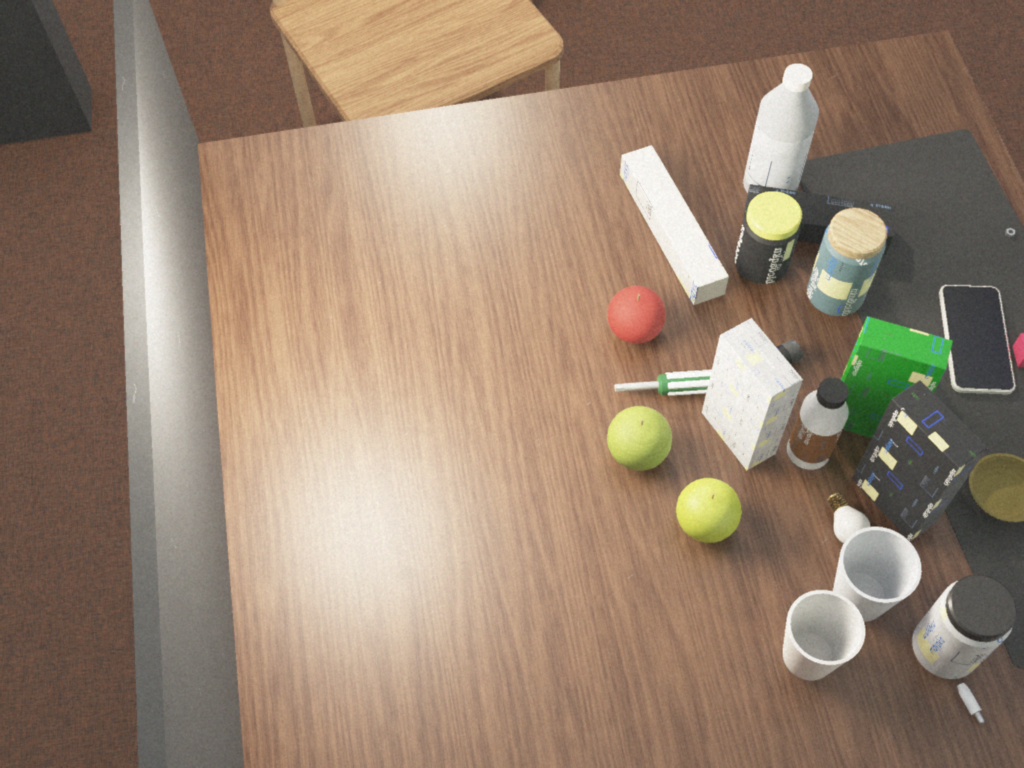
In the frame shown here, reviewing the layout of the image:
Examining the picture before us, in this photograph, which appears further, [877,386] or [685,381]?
[685,381]

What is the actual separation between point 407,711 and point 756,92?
35.95 inches

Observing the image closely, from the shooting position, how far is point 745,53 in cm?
293.1

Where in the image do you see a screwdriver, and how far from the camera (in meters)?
[673, 383], 1.390 meters

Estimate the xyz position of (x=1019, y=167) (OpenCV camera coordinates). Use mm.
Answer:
(1118, -477, 2747)

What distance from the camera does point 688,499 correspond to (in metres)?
1.29

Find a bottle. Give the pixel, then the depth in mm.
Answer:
(819, 424), 1278 mm

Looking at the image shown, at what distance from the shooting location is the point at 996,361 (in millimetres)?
1412

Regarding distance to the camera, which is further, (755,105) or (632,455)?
(755,105)

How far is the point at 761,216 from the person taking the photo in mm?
1404

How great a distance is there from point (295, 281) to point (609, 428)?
1.413 feet

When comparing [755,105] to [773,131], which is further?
[755,105]

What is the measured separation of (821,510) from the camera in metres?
1.34

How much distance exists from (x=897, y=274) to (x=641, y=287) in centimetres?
31.9

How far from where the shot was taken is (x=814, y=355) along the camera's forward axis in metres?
1.43

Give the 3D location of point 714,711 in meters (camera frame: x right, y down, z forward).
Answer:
(0.200, 0.324, 1.232)

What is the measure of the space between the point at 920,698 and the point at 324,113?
2.05m

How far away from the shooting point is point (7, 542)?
2349mm

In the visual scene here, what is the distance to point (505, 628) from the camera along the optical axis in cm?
127.8
